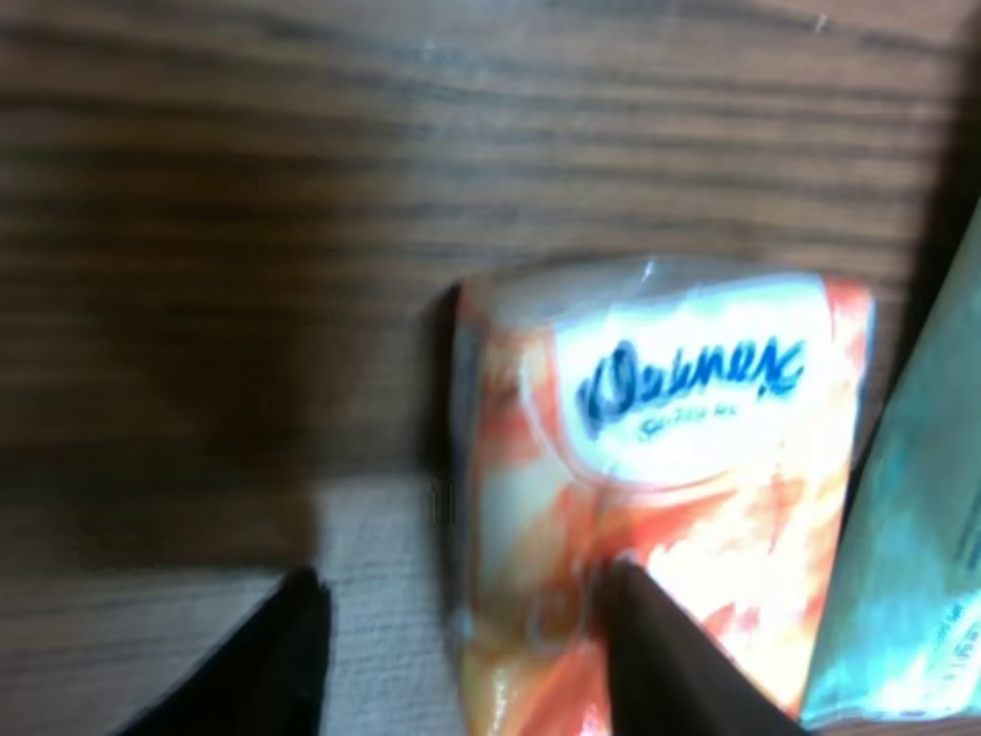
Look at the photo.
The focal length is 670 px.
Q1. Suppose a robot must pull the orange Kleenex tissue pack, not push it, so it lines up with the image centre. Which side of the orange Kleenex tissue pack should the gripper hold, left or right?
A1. left

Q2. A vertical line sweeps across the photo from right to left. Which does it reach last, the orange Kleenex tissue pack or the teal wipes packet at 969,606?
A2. the orange Kleenex tissue pack

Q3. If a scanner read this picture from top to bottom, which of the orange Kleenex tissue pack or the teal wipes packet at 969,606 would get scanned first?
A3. the orange Kleenex tissue pack

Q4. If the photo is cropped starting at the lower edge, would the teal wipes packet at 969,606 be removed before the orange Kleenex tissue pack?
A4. yes

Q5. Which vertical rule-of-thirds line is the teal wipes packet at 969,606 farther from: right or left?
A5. left

